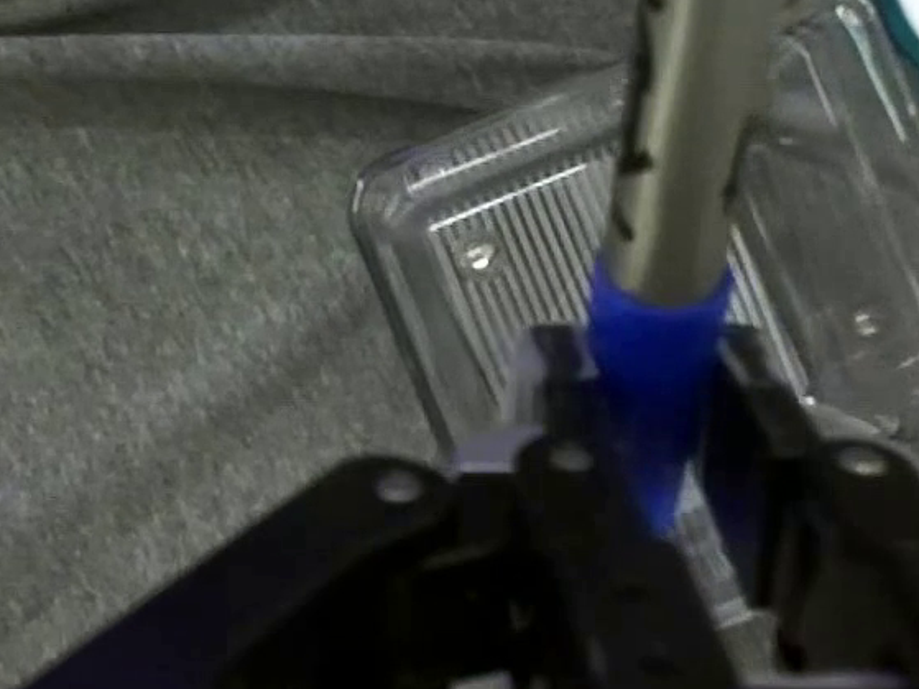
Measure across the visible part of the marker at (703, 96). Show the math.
True size ≈ 1.5 cm
Endpoints: (631, 82), (762, 108)
Apparent size = √((762 - 631)² + (108 - 82)²) = 134 px
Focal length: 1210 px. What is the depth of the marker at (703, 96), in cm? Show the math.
Distance = focal length × true size / apparent size = 1210 × 1.5 / 134 = 13.5 cm
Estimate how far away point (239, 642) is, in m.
0.096
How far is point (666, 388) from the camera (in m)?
0.154
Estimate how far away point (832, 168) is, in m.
0.310
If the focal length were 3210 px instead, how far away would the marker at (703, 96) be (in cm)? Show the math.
Distance = focal length × true size / apparent size = 3210 × 1.5 / 134 = 35.9 cm
